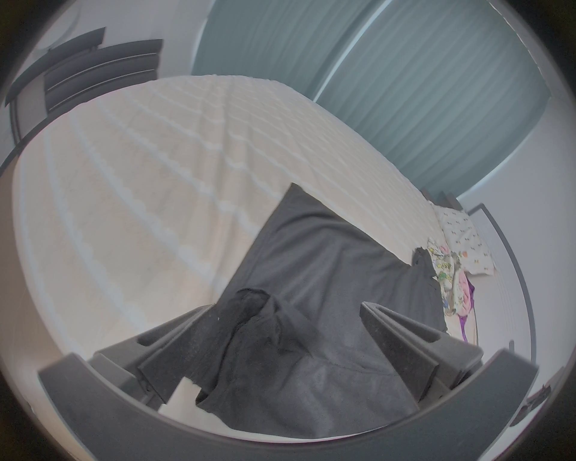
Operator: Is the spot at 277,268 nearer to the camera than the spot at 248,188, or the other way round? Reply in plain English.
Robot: Between the spot at 248,188 and the spot at 277,268, the one more in the foreground is the spot at 277,268.
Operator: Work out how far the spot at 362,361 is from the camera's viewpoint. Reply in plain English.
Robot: The distance between the lens and the spot at 362,361 is 148 mm.
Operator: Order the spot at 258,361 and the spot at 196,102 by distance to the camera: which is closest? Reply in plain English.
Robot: Looking at the spot at 258,361 and the spot at 196,102, the camera sits closer to the spot at 258,361.
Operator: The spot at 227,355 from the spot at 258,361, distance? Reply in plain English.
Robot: The actual distance between the spot at 227,355 and the spot at 258,361 is close to 27 mm.
